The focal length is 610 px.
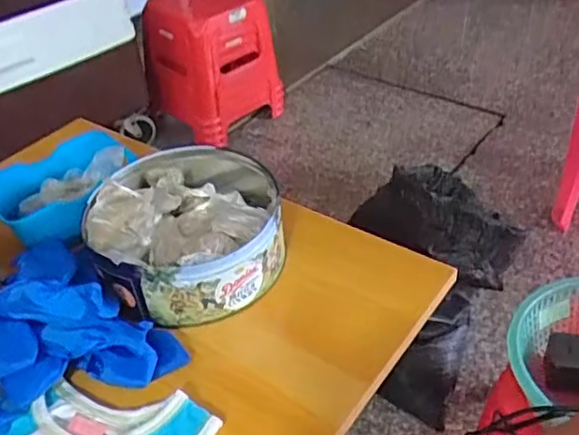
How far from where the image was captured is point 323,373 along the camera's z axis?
1.678ft

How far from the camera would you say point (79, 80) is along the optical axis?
1.371 m

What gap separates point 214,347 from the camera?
536 mm

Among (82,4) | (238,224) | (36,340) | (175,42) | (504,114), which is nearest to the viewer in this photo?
(36,340)

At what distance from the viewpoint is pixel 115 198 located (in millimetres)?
597

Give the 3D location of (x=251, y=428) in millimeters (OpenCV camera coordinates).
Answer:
(-30, 165, 477)

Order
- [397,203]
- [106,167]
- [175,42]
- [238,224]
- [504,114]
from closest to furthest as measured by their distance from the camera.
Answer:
[238,224]
[106,167]
[397,203]
[175,42]
[504,114]

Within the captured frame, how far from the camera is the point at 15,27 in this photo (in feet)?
3.928

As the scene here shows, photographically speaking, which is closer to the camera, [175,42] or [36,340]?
[36,340]

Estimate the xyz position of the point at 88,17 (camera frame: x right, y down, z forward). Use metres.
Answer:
(-0.420, -0.418, 1.275)

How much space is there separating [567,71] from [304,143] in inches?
32.54

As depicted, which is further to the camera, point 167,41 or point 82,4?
point 167,41

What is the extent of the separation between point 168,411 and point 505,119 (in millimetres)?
1323

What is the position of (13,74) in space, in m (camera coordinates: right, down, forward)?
(-0.560, -0.290, 1.238)

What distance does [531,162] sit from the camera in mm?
1441

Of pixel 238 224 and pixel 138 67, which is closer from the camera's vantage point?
pixel 238 224

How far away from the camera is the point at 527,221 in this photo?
1287 mm

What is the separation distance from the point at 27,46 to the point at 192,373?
37.93 inches

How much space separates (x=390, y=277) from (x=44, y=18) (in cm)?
99.1

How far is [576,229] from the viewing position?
1.255m

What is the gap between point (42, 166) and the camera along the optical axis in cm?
68.6

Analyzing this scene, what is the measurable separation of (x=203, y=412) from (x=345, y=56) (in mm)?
1509

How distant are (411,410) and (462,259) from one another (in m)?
0.257
